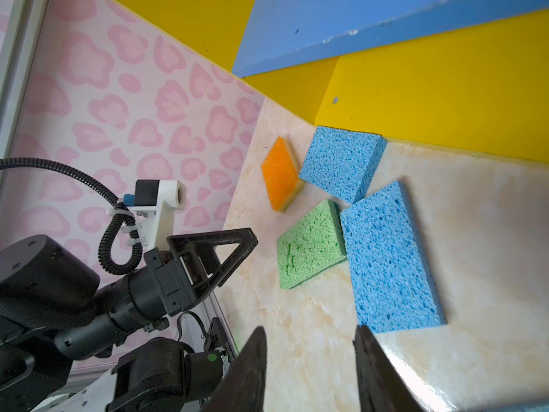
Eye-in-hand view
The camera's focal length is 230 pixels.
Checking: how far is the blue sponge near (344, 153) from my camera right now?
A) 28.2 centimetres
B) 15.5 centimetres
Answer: A)
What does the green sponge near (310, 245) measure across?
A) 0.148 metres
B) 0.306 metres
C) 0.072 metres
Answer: C)
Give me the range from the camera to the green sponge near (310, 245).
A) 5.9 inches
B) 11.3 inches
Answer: B)
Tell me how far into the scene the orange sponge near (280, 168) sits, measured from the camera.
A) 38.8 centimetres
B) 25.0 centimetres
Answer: A)
